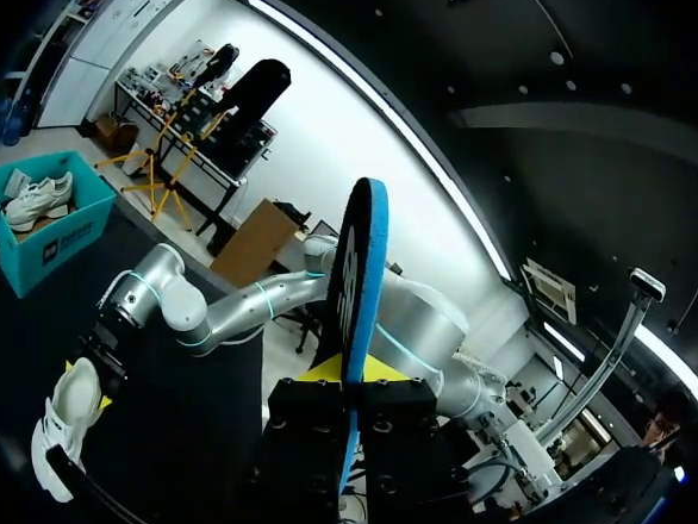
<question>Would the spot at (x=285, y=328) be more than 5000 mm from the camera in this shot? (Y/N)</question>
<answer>N</answer>
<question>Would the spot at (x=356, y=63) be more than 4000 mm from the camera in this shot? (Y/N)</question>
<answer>N</answer>
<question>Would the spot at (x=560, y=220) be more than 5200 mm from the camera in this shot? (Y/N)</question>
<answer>N</answer>
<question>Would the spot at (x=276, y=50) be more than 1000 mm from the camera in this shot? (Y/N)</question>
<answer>Y</answer>
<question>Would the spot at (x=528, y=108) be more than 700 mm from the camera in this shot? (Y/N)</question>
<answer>Y</answer>
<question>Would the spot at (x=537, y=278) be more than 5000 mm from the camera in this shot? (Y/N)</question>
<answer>N</answer>
